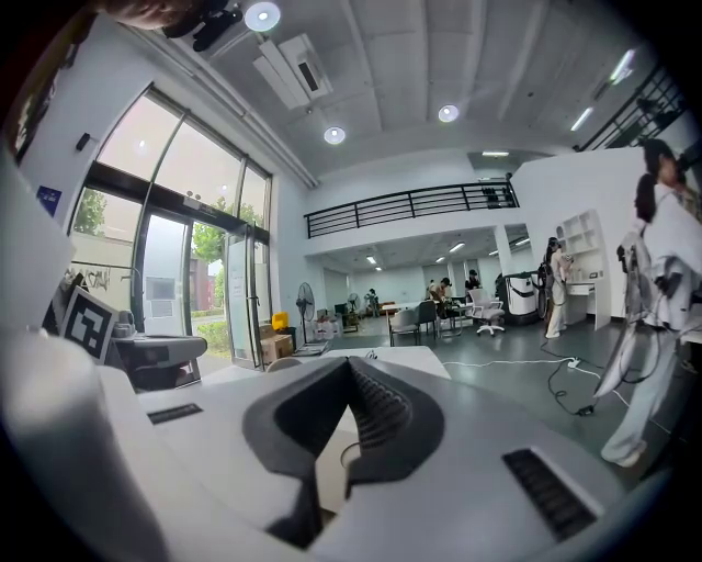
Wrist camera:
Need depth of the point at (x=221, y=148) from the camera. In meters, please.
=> Around 2.254 meters.
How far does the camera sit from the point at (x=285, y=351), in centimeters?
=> I'd estimate 241.3 centimeters.
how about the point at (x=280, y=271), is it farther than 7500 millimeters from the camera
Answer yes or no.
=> No.
